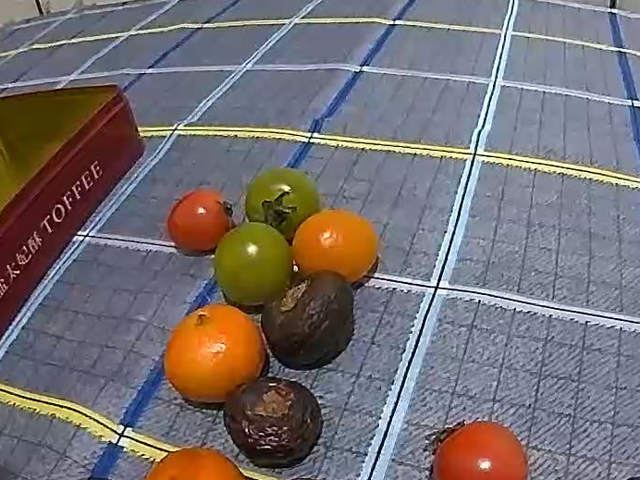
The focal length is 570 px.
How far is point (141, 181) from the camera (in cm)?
33.5
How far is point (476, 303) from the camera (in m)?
0.247
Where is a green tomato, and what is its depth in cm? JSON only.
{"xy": [252, 259], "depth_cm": 23.7}
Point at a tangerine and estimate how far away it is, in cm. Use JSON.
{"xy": [216, 350], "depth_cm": 20.4}
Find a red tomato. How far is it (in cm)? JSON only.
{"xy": [478, 472], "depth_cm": 17.2}
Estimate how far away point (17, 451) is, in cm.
21.1
